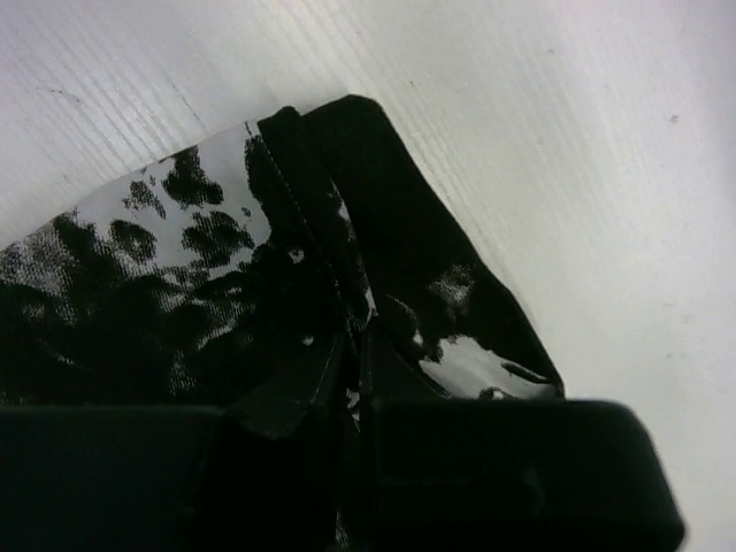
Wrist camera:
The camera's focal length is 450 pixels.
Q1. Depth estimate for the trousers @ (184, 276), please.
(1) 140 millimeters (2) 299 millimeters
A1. (1) 140 millimeters

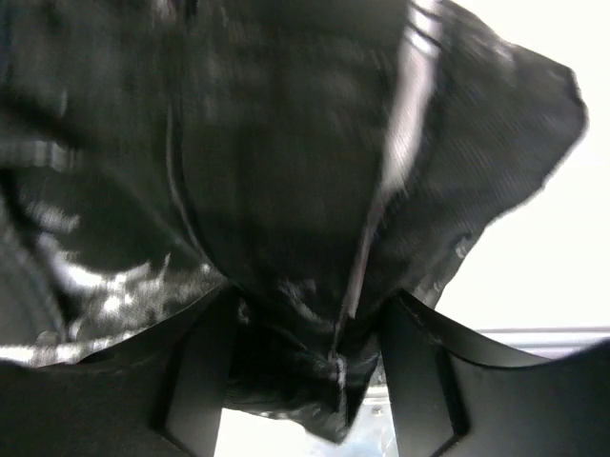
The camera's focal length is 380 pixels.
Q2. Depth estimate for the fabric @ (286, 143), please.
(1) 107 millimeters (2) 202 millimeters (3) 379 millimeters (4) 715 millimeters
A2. (1) 107 millimeters

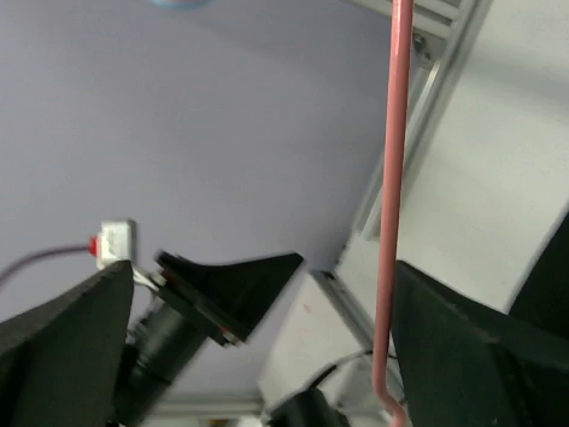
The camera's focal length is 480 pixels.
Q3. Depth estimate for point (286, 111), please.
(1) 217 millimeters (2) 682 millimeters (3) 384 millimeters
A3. (2) 682 millimeters

